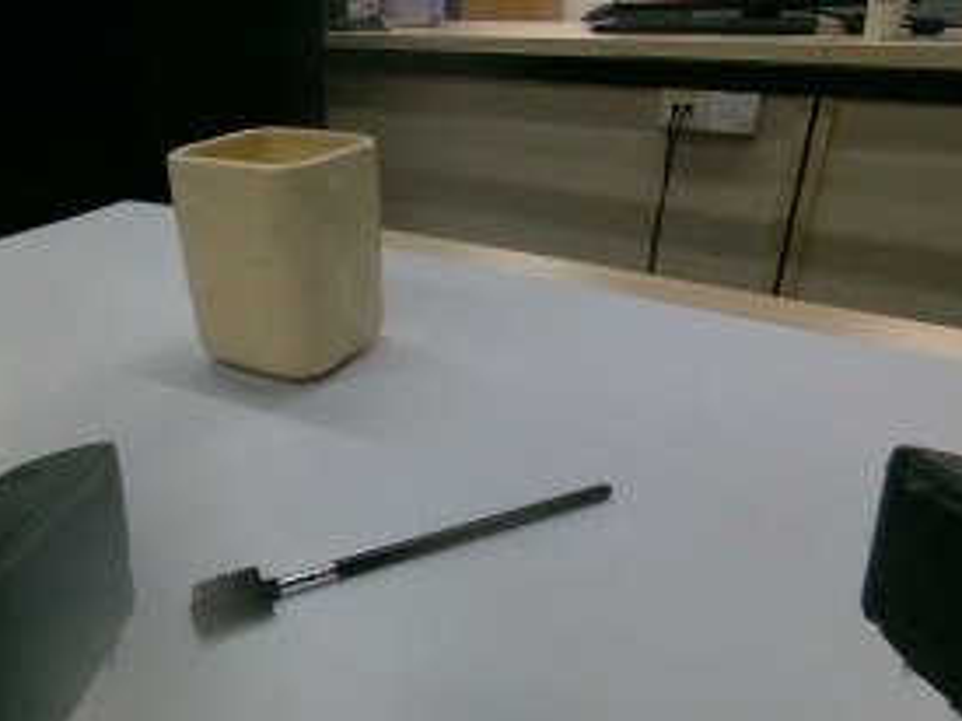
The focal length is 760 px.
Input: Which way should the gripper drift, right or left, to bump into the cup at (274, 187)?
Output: Left.
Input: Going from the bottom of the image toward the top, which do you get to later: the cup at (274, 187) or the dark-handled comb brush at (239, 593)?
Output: The cup.
